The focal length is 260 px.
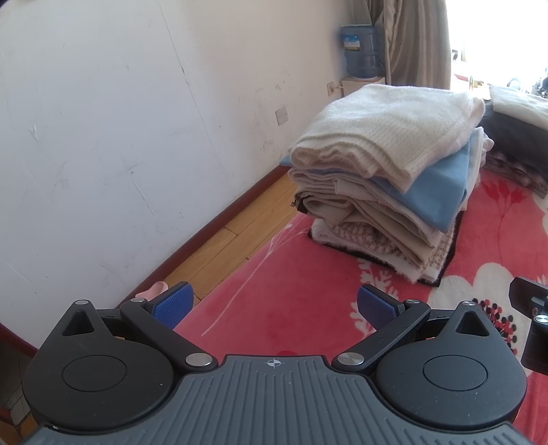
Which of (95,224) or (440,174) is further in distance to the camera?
(95,224)

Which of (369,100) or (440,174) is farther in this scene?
(369,100)

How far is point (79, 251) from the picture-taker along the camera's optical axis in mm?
767

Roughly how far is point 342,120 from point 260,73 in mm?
1027

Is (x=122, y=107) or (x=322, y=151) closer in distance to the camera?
(x=322, y=151)

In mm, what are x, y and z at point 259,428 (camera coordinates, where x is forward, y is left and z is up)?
(37, 3, -38)

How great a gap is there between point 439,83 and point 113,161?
1940 millimetres

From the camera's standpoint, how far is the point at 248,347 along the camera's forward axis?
0.327 m

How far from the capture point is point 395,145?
0.788 feet

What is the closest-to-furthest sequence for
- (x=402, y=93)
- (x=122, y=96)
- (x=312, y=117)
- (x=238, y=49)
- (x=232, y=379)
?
1. (x=232, y=379)
2. (x=402, y=93)
3. (x=122, y=96)
4. (x=238, y=49)
5. (x=312, y=117)

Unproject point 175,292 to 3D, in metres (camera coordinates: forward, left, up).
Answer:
(0.123, 0.052, -0.035)

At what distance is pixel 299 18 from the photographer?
1097 millimetres

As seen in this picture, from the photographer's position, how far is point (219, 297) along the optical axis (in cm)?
40.0

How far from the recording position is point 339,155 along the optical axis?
260 mm

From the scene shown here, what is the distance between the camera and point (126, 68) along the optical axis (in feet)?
2.155

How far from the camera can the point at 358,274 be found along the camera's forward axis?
1.206 ft

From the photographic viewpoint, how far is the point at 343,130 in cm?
26.5

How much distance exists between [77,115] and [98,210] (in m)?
0.359

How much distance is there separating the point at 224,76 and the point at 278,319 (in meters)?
1.026

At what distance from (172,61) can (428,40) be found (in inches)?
60.99

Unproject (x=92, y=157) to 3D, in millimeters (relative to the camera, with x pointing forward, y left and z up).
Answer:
(701, 636, 239)

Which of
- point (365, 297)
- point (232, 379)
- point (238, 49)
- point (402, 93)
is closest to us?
point (232, 379)

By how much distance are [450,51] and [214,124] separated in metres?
1.568
